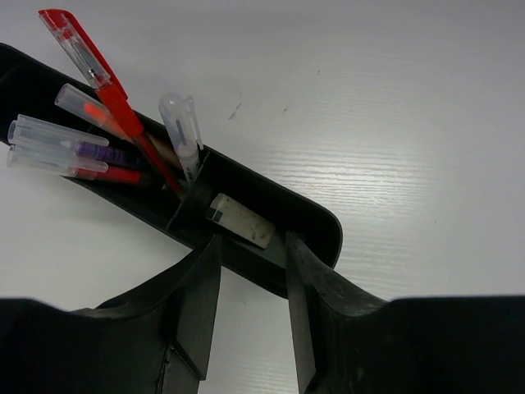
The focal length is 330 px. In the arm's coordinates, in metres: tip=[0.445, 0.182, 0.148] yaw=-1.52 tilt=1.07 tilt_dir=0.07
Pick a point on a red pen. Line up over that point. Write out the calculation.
Red pen: at (107, 82)
Spot straight below the gripper: (263, 249)
Gap right in the image ≈ -0.071 m
Gap up in the image ≈ 0.078 m
Image right, in the arm's axes = (cos(yaw), sin(yaw)) = (cos(-1.52), sin(-1.52)) = (0.051, -0.999)
Image up, in the arm's axes = (-sin(yaw), cos(yaw)) = (0.999, 0.051)
Move = gap right · image right + gap up · image up = -0.071 · (0.051, -0.999) + 0.078 · (0.999, 0.051) = (0.074, 0.075) m
Target = tip + move = (0.445, 0.182) + (0.074, 0.075) = (0.519, 0.257) m
Distance to move = √(0.074² + 0.075²) = 0.105 m
Lined up to begin with (within 0.02 m)? 0.105 ≥ 0.02, so no
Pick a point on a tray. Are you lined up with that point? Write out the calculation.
Tray: at (321, 223)
Spot straight below the gripper: (263, 249)
Gap right in the image ≈ 0.036 m
Gap up in the image ≈ 0.011 m
Image right, in the arm's axes = (cos(yaw), sin(yaw)) = (cos(-1.52), sin(-1.52)) = (0.051, -0.999)
Image up, in the arm's axes = (-sin(yaw), cos(yaw)) = (0.999, 0.051)
Move = gap right · image right + gap up · image up = 0.036 · (0.051, -0.999) + 0.011 · (0.999, 0.051) = (0.013, -0.035) m
Target = tip + move = (0.445, 0.182) + (0.013, -0.035) = (0.458, 0.147) m
Distance to move = √(0.013² + (-0.035)²) = 0.037 m
Lined up (within 0.02 m)? 0.037 ≥ 0.02, so no
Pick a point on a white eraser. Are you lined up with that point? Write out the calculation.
White eraser: at (242, 220)
Spot straight below the gripper: (263, 249)
Gap right in the image ≈ -0.014 m
Gap up in the image ≈ 0.020 m
Image right, in the arm's axes = (cos(yaw), sin(yaw)) = (cos(-1.52), sin(-1.52)) = (0.051, -0.999)
Image up, in the arm's axes = (-sin(yaw), cos(yaw)) = (0.999, 0.051)
Move = gap right · image right + gap up · image up = -0.014 · (0.051, -0.999) + 0.020 · (0.999, 0.051) = (0.019, 0.015) m
Target = tip + move = (0.445, 0.182) + (0.019, 0.015) = (0.464, 0.197) m
Distance to move = √(0.019² + 0.015²) = 0.024 m
Lined up (within 0.02 m)? 0.024 ≥ 0.02, so no
